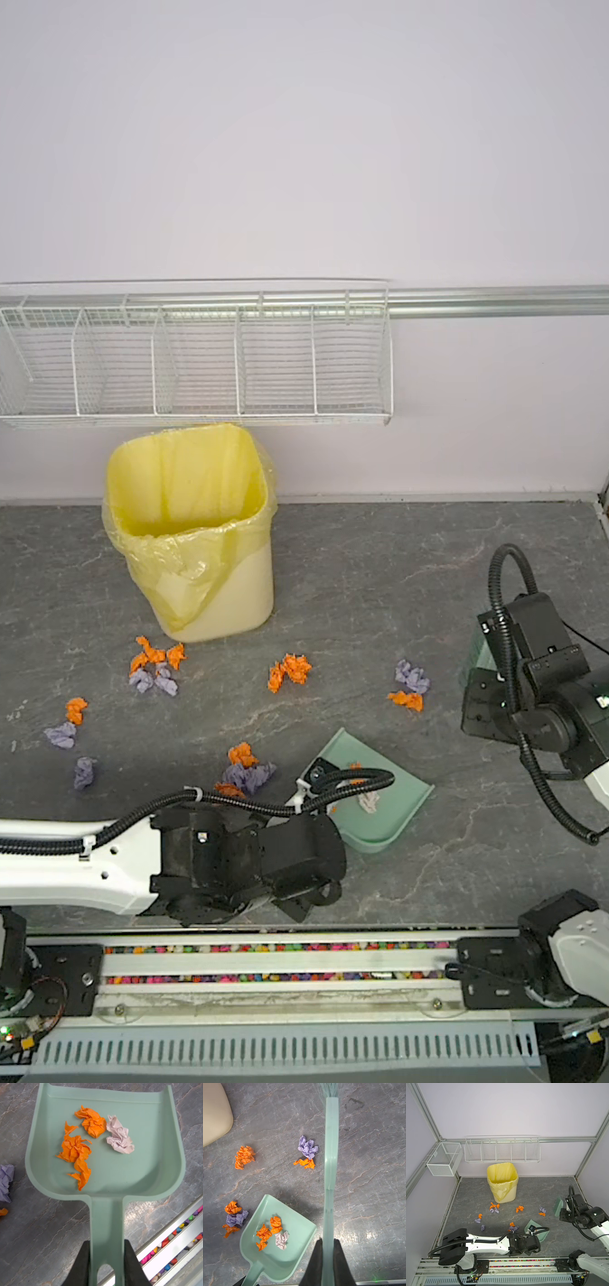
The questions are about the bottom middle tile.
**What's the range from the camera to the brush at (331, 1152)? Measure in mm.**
Approx. 85 mm

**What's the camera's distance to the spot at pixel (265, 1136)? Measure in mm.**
Approx. 357 mm

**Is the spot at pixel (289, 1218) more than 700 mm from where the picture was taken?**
No

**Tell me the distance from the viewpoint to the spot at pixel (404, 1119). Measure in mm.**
Approx. 232 mm

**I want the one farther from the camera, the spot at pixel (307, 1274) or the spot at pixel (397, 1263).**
The spot at pixel (397, 1263)

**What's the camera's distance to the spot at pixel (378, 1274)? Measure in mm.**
Approx. 253 mm

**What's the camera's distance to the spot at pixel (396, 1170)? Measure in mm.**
Approx. 238 mm

